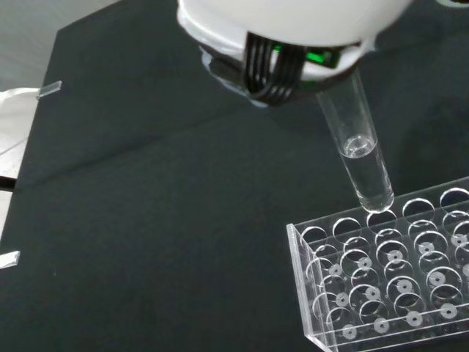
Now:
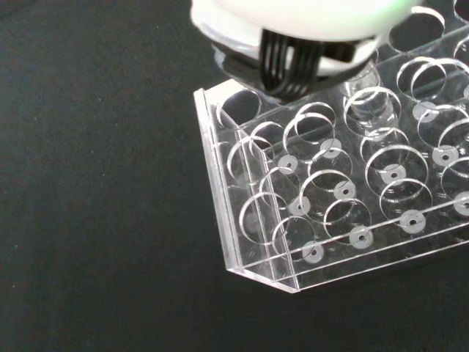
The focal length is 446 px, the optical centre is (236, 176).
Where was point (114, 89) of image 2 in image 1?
[195, 223]
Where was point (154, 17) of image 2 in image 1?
[224, 174]
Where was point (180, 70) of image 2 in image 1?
[244, 214]
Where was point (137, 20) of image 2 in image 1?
[212, 174]
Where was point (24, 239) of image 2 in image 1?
[124, 331]
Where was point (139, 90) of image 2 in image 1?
[213, 226]
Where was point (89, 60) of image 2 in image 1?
[176, 200]
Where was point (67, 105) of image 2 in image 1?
[158, 232]
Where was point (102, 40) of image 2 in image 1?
[186, 186]
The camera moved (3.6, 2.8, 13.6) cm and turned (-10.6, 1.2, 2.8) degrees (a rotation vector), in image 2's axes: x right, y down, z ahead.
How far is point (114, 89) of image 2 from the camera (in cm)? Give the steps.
Match in image 1: (195, 223)
Lens distortion: small
Corrected for the turn = (195, 223) rotated by (10.6, -1.2, -2.8) degrees = (186, 142)
Shift in x = 186 - 114 = 72 px
Pixels from centre = 186 - 236 = -50 px
Depth = (focal length * move right - pixels from centre * move ahead) / shift = (446 * 3.6 - (-50) * 13.6) / 72 = (1605.6 - (-680)) / 72 = 2285.6 / 72 = 31.7 cm
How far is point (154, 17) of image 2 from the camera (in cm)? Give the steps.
Match in image 1: (224, 174)
Lens distortion: small
Corrected for the turn = (224, 174) rotated by (10.6, -1.2, -2.8) degrees = (212, 91)
Shift in y = 91 - 17 = 74 px
Pixels from centre = 91 - 176 = -85 px
Depth = (focal length * move down - pixels from centre * move ahead) / shift = (446 * 2.8 - (-85) * 13.6) / 74 = (1248.8 - (-1156)) / 74 = 2404.8 / 74 = 32.5 cm
